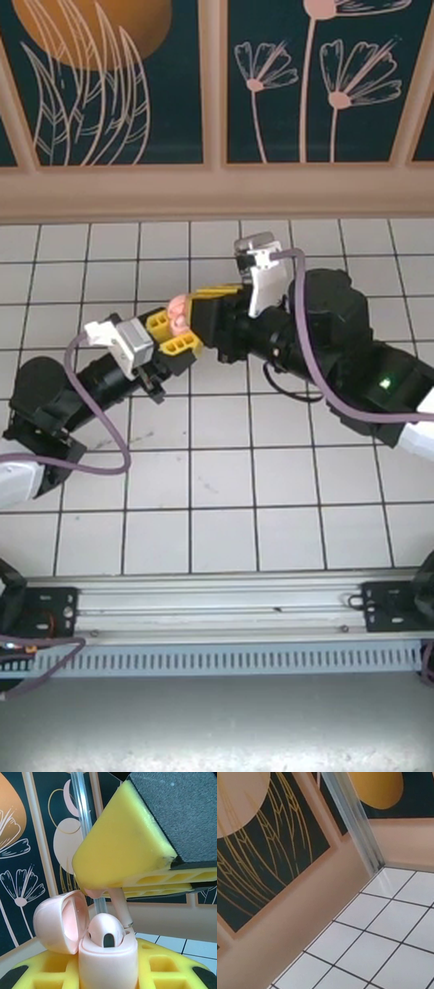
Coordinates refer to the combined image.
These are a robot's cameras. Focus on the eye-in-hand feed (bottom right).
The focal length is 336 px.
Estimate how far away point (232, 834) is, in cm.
66.4
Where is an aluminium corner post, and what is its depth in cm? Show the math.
Pixel: (337, 791)
Opposite edges: (333, 799), (353, 789)
Apparent span = sqrt((353 - 333)^2 + (799 - 789)^2) = 22 px
True span: about 5.1 cm
Depth = focal length * true span / apparent span = 336 * 5.1 / 22 = 77.9 cm
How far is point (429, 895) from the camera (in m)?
0.69
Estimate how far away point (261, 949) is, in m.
0.76
